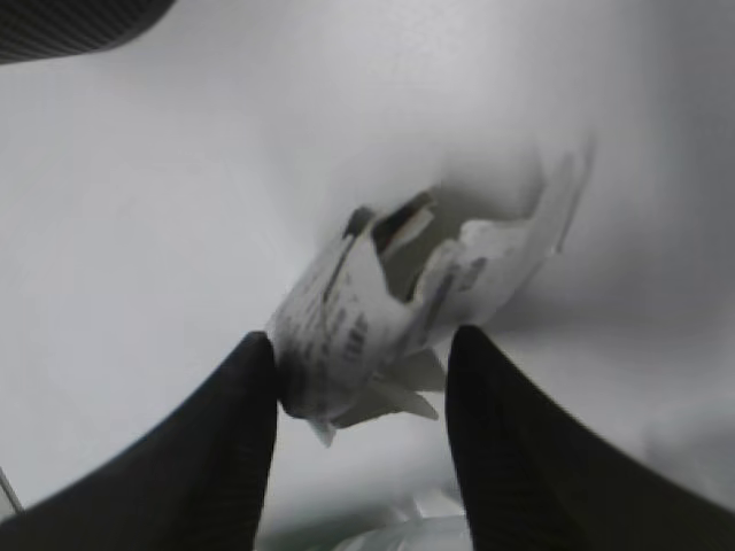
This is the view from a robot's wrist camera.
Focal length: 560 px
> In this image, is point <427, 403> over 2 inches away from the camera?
Yes
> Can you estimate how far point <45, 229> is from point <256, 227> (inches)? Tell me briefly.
Straight line: 2.6 inches.
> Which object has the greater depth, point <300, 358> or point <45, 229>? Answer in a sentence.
That would be point <45, 229>.
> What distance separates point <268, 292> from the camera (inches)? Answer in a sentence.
It's roughly 5.8 inches from the lens.
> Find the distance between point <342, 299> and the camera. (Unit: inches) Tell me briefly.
About 4.0 inches from the camera.
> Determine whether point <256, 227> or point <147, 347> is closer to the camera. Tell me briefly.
Point <256, 227>.
